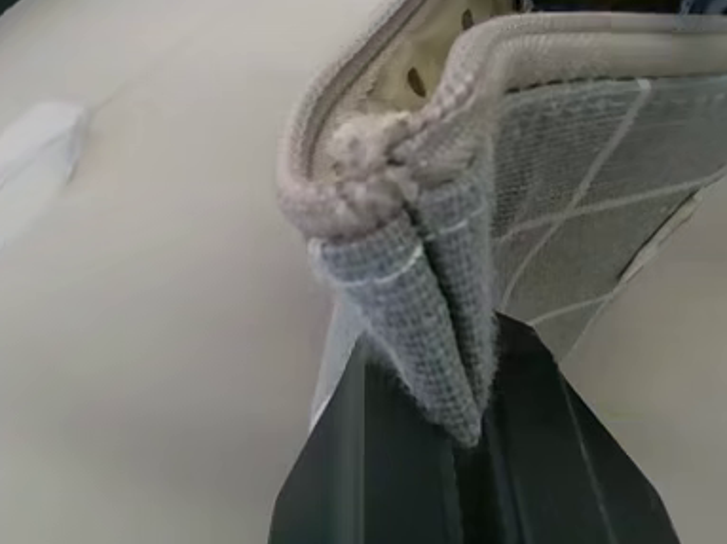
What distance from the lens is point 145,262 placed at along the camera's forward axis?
0.221 metres

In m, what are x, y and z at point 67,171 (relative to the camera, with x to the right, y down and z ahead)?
(-0.105, -0.036, 0.268)

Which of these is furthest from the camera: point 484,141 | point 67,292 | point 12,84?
point 12,84

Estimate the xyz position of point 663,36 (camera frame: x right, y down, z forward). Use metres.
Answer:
(0.034, -0.027, 0.084)

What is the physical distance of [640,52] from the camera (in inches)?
3.25

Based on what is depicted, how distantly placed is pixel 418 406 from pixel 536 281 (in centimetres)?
5.1

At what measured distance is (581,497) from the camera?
0.060 metres

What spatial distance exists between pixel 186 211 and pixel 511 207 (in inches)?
6.51

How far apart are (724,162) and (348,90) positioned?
65mm

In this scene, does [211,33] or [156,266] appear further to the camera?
[211,33]

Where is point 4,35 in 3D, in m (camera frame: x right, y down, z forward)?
(-0.182, -0.121, 0.380)

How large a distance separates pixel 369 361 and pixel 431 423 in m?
0.010

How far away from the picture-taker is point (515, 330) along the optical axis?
80 mm

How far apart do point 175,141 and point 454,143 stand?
0.225 meters

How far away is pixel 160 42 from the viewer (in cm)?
33.7

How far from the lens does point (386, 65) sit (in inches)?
3.12

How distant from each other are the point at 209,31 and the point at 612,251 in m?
0.264

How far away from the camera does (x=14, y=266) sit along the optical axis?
0.233 metres

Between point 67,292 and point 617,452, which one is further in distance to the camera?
point 67,292

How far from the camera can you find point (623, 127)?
8.9cm

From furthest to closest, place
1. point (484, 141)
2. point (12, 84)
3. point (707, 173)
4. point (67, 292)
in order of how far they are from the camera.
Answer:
point (12, 84) → point (67, 292) → point (707, 173) → point (484, 141)

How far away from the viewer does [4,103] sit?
321mm

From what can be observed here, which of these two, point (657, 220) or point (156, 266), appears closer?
point (657, 220)
